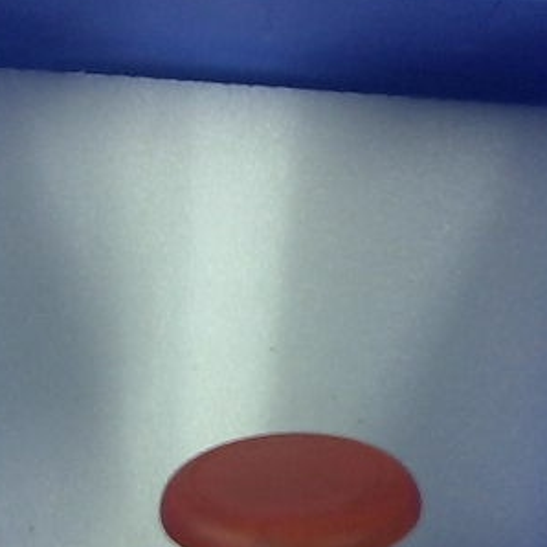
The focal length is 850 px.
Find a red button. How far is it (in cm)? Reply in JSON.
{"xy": [298, 507], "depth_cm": 12.9}
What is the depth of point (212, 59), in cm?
19.4
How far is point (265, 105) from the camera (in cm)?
20.6
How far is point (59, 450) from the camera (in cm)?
22.6
